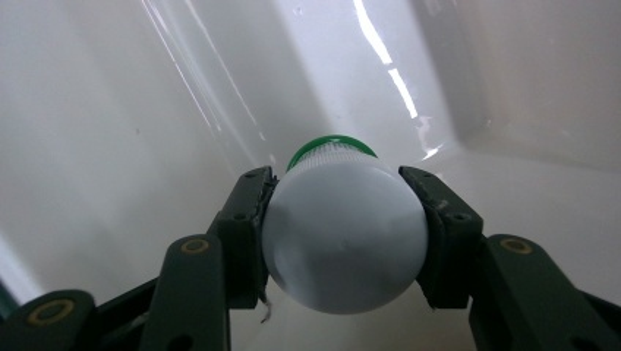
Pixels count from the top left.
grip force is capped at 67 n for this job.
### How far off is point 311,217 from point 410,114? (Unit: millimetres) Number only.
125

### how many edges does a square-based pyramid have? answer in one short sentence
a square-based pyramid has eight edges.

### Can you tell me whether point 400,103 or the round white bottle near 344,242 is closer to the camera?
round white bottle near 344,242

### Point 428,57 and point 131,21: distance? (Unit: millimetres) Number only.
161

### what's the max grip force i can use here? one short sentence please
the grip force is capped at 67 n.

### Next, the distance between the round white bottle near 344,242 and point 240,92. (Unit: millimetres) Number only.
129

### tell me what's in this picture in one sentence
two dark gripper fingers are holding a rounded white object with a green rim behind it, over a glossy white surface that looks like the inside of a bin.

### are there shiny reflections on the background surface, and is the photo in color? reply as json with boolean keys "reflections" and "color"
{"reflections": true, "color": true}

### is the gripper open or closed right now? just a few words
closed around an object

